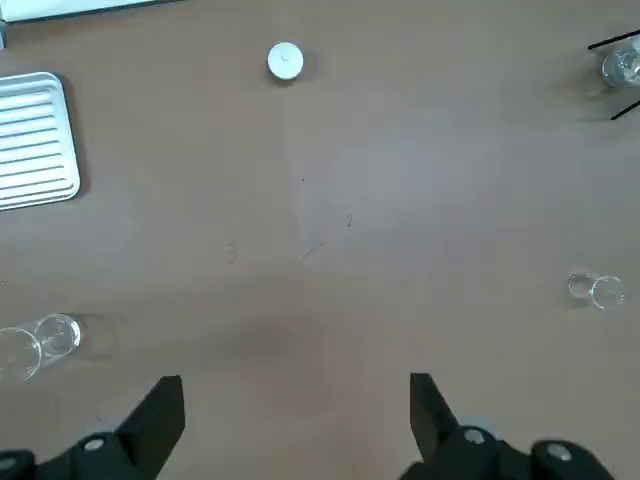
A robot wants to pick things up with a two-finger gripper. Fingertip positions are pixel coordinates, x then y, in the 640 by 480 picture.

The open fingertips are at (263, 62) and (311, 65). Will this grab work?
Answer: Yes

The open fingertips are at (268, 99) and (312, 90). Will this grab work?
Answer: No

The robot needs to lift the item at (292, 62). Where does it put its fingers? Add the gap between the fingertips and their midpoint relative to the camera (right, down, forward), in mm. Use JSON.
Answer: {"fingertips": [[264, 73], [309, 63]], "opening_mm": 70, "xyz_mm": [-53, -267, 593]}

